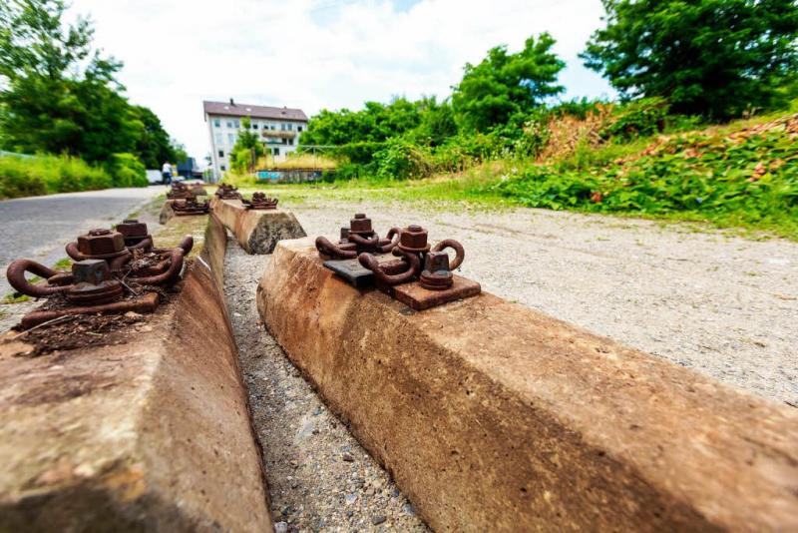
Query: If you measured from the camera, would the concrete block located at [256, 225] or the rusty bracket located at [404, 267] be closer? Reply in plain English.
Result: Of the two, the concrete block located at [256, 225] and the rusty bracket located at [404, 267], the one nearest the camera is the rusty bracket.
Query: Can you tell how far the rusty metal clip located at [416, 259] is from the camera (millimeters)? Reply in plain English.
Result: The rusty metal clip located at [416, 259] has a depth from the camera of 544 millimeters.
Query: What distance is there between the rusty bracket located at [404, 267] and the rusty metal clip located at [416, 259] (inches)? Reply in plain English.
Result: The Euclidean distance from the rusty bracket located at [404, 267] to the rusty metal clip located at [416, 259] measures 1.0 inches.
